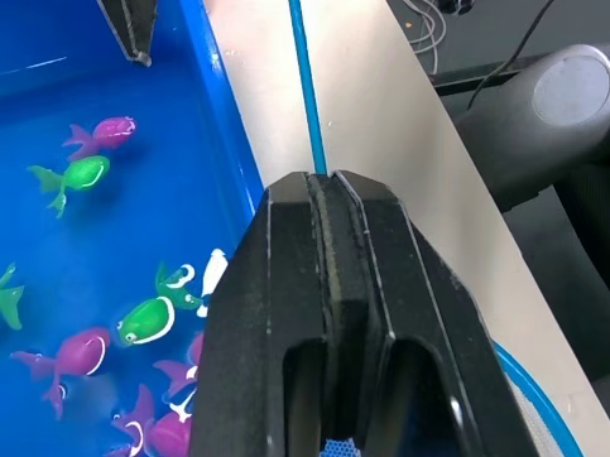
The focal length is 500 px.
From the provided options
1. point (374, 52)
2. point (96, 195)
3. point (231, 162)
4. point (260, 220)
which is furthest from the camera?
point (374, 52)

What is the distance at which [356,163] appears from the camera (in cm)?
28.5

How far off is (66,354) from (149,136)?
0.395 feet

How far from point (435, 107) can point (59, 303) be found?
238 mm

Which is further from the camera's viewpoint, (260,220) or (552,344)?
(552,344)

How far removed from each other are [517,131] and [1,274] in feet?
1.238

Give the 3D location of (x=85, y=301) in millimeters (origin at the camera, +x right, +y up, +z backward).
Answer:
(-102, -34, -225)

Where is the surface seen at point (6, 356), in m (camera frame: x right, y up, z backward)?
(-0.132, -0.057, -0.214)

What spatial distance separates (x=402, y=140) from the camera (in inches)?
11.63

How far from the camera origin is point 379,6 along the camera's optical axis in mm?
357

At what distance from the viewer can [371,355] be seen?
2.40 inches

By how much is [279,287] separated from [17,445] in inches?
7.73

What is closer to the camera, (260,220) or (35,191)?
(260,220)

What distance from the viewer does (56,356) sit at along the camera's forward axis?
0.213m

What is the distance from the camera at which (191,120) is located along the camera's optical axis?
0.274 m

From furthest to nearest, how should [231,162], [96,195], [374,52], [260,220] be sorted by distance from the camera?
[374,52] → [96,195] → [231,162] → [260,220]

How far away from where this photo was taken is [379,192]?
7.6 centimetres

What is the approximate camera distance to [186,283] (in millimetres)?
228

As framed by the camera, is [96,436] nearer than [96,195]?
Yes

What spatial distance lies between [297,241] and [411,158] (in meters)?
0.236

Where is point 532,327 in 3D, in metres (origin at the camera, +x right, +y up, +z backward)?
(0.110, -0.048, -0.243)

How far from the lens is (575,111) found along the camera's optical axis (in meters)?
0.378

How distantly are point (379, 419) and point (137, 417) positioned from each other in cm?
16.7
